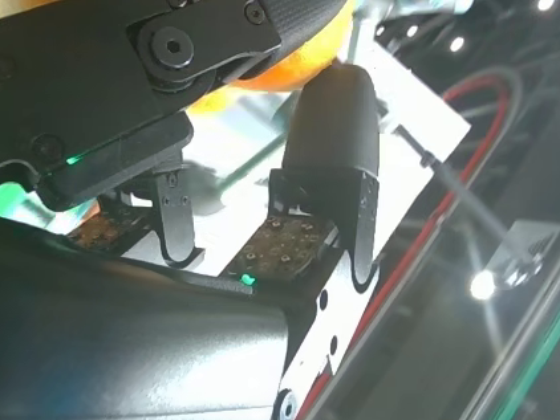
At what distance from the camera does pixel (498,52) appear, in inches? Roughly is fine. about 234 inches
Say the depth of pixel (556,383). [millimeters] about 2793 millimeters
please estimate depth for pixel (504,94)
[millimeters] about 5614 millimeters
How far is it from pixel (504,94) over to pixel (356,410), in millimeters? about 3714 millimeters
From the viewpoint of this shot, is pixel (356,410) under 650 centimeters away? yep
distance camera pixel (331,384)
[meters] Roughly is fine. about 4.99 meters
